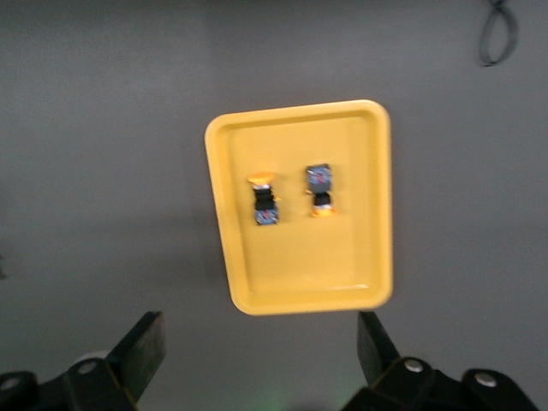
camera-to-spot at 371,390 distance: 87 mm
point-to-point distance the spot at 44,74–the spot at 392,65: 526 mm
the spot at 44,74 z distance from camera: 505 mm
